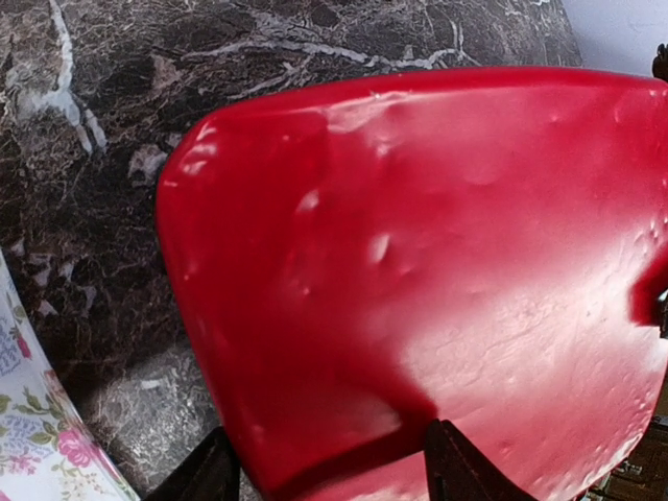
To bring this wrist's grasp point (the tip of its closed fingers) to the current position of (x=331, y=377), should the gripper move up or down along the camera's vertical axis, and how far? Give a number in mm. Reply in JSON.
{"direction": "up", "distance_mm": 26}

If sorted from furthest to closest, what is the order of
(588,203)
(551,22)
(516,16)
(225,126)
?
(551,22) > (516,16) > (588,203) > (225,126)

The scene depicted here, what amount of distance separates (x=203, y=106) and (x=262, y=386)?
104 millimetres

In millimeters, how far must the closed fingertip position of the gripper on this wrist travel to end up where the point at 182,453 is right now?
77

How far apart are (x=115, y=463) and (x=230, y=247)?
11.7cm

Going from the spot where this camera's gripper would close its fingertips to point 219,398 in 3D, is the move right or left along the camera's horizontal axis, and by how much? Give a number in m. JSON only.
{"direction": "left", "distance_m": 0.026}

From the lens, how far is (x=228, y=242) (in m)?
0.068

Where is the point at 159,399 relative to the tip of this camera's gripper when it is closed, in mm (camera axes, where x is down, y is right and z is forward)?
(3, -67, 29)

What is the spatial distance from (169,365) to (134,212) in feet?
0.193

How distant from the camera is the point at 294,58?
0.144 meters

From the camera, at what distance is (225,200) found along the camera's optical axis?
0.067m

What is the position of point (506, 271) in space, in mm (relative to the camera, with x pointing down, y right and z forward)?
(5, 47, 84)

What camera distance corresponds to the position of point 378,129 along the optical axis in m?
0.072

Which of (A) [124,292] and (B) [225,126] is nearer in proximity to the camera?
(B) [225,126]

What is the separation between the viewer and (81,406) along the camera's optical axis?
0.341 feet

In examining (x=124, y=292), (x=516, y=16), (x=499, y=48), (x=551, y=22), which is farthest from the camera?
(x=551, y=22)

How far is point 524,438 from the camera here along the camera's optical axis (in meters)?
0.102

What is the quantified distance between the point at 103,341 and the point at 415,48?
0.218 meters

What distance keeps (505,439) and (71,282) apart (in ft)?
0.517

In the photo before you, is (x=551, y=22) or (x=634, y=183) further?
(x=551, y=22)

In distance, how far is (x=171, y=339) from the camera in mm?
124

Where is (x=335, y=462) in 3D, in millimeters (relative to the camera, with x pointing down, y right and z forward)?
(54, 3, 81)

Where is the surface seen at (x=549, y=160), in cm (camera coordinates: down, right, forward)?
(-2.5, 6.2, 8.3)

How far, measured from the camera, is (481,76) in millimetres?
80

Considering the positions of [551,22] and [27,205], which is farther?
[551,22]

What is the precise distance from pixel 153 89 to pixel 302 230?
9.2cm

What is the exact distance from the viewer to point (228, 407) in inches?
2.90
